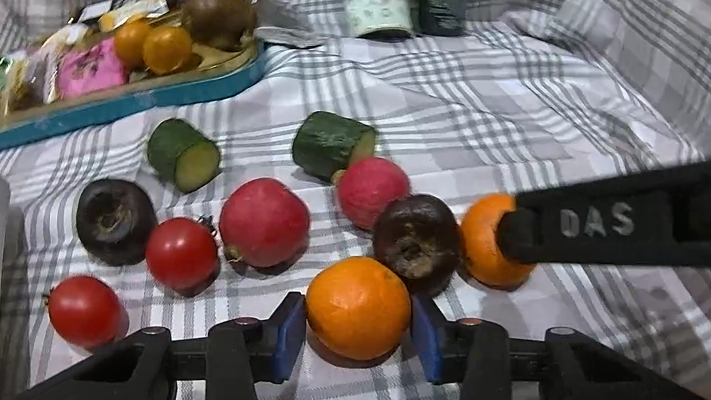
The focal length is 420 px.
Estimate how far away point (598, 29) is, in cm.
36.7
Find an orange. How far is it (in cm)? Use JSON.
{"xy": [357, 303], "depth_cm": 13.3}
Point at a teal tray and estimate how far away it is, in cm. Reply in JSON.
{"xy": [59, 122], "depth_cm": 26.8}
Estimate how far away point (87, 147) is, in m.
0.260
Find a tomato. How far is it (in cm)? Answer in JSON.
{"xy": [84, 308], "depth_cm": 14.4}
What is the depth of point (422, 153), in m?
0.262
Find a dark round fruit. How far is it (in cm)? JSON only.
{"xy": [417, 231], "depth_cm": 17.7}
